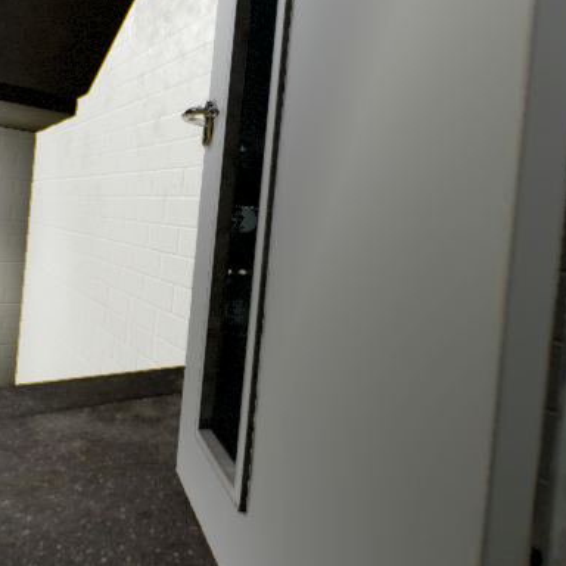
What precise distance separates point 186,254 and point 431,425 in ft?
7.16

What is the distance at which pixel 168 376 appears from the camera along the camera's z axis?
2148 mm

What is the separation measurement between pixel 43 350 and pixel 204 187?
4.28 meters

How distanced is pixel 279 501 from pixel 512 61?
2.28ft

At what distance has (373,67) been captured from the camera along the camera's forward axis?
597 millimetres

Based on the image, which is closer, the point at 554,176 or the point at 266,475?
the point at 554,176

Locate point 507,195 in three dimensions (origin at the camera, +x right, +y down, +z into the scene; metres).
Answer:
(0.19, -0.08, 0.43)

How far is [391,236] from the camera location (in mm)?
565

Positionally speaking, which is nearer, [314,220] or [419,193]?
[419,193]

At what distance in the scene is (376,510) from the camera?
0.59 meters

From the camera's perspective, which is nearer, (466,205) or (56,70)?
(466,205)

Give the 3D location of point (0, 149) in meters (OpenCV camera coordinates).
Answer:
(-3.33, -1.57, 5.07)

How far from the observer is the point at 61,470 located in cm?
130

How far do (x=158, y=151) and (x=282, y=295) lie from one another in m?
2.33

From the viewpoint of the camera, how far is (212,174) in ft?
3.90

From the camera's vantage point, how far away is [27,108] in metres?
3.94

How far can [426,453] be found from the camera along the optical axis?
52 centimetres

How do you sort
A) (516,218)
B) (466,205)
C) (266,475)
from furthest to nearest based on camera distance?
(266,475) → (466,205) → (516,218)

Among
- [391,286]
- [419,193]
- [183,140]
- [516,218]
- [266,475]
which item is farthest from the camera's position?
[183,140]

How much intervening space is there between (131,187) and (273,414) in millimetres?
2674

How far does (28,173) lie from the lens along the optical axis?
532 cm

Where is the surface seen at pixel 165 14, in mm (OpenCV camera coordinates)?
(-750, -1725, 2777)

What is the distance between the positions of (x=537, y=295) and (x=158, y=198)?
263 cm
